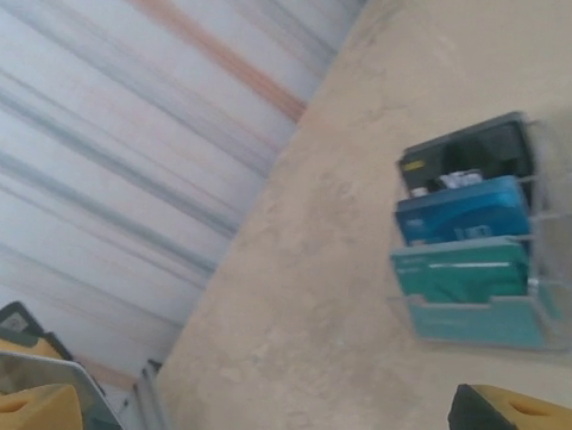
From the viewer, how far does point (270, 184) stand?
0.691m

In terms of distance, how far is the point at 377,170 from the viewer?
488 mm

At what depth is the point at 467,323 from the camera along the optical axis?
0.940ft

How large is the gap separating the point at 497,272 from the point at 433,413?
105mm

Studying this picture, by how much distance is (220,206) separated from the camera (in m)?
0.756

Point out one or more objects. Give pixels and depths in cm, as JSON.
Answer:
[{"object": "box", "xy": [481, 254], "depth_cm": 26.6}]

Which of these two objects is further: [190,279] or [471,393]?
[190,279]

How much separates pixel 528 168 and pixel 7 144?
62.5cm

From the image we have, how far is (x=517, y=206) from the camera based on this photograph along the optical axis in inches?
10.22

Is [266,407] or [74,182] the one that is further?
[74,182]

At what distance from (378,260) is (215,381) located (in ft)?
0.837

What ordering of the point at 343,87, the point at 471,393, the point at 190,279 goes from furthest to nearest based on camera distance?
the point at 190,279, the point at 343,87, the point at 471,393

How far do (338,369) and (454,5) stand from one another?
40.9 cm

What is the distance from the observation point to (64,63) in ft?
2.086

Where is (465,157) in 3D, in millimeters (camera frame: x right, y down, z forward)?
(110, -35, 296)

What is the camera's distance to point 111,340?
71.3cm

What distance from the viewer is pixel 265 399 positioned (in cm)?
44.4

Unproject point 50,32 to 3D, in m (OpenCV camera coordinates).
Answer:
(-0.317, -0.245, 0.624)
